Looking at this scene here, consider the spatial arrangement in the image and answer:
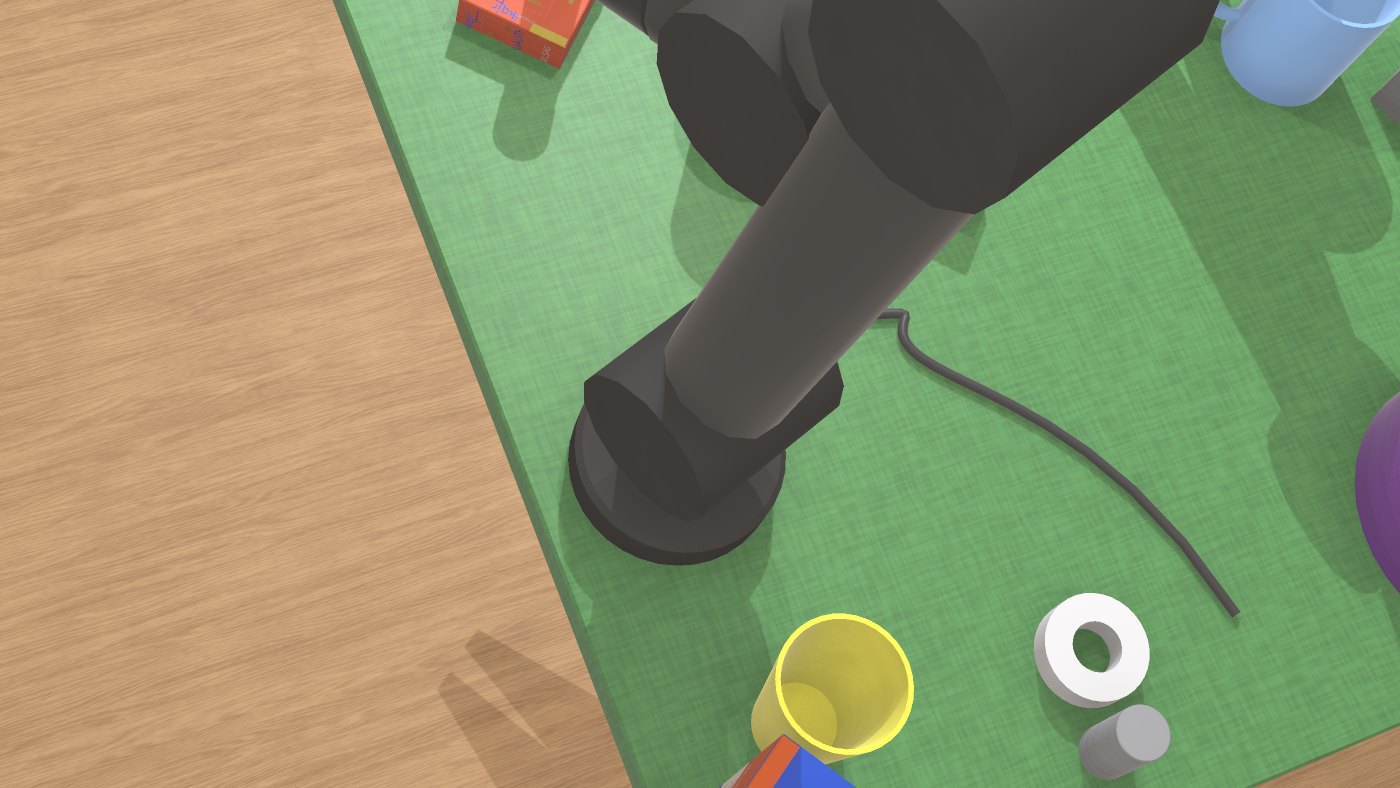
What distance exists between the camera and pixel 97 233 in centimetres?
212.9

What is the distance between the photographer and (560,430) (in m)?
1.19

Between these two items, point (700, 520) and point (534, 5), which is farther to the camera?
point (534, 5)

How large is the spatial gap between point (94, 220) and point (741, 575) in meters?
1.21

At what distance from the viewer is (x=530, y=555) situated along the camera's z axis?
209.6 cm

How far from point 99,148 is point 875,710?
1385 millimetres

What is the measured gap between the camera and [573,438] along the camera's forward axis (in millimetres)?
1167

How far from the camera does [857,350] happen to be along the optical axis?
1253 millimetres

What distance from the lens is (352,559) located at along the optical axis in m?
2.06

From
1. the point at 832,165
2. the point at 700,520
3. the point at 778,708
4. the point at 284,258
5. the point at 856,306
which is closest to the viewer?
the point at 832,165

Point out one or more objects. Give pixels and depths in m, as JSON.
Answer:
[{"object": "cup", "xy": [835, 689], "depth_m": 1.147}, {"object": "cylinder", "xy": [1124, 742], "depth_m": 1.130}]

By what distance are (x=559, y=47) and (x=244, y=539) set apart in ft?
3.11

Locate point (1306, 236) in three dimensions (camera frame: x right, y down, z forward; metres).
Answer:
(0.421, -0.109, 1.356)

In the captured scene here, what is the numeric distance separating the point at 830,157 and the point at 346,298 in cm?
145.4

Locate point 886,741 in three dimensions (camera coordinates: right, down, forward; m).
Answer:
(0.100, 0.187, 1.049)

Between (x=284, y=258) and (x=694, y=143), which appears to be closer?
(x=694, y=143)

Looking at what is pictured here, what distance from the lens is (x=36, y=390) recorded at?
80.80 inches

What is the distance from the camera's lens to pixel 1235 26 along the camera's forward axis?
1380 mm
